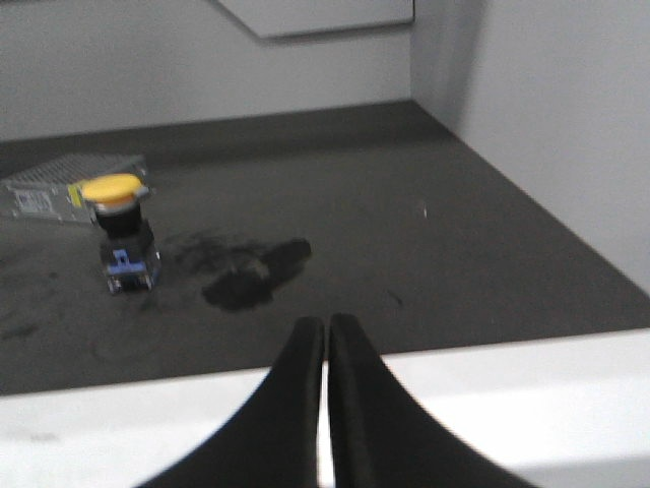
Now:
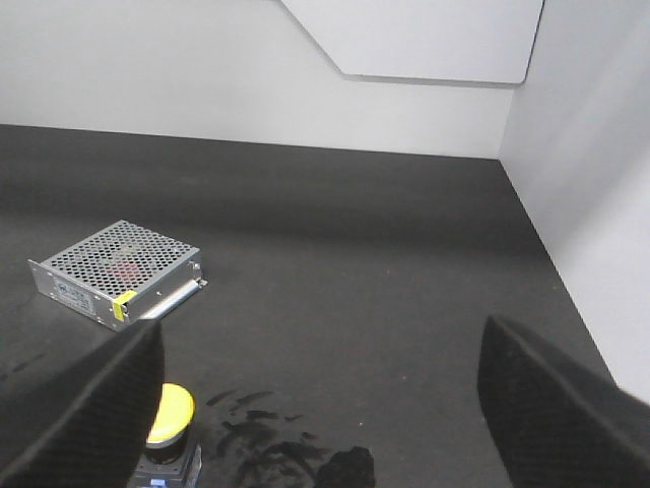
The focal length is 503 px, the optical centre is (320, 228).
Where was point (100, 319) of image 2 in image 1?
[60, 216]
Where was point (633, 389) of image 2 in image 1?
[518, 173]
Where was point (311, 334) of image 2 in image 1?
[252, 199]
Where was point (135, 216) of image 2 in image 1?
hidden
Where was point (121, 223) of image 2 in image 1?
[71, 155]
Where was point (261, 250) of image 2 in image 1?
[204, 168]
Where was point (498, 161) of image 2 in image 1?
[411, 101]
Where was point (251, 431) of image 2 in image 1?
[203, 247]
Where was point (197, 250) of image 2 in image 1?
[140, 158]
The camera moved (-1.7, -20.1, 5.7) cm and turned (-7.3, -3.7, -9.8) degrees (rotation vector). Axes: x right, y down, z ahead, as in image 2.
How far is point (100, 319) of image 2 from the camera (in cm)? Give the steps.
Match in image 1: (60, 216)
Lens distortion: small
Corrected for the turn = (60, 216) rotated by (7.3, 3.7, 9.8) degrees = (107, 112)
Shift in y = 112 - 319 = -207 px
Pixels from centre = 112 - 228 = -116 px
Depth = (focal length * move down - pixels from centre * move ahead) / shift = (503 * (-20.1) - (-116) * 5.7) / (-207) = (-10110.3 - (-661.2)) / (-207) = -9449.1 / (-207) = 45.6 cm
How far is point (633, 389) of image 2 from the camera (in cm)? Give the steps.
Match in image 1: (518, 173)
Lens distortion: small
Corrected for the turn = (518, 173) rotated by (7.3, 3.7, 9.8) degrees = (573, 144)
Shift in y = 144 - 389 = -245 px
Pixels from centre = 144 - 228 = -84 px
Depth = (focal length * move down - pixels from centre * move ahead) / shift = (503 * (-20.1) - (-84) * 5.7) / (-245) = (-10110.3 - (-478.8)) / (-245) = -9631.5 / (-245) = 39.3 cm
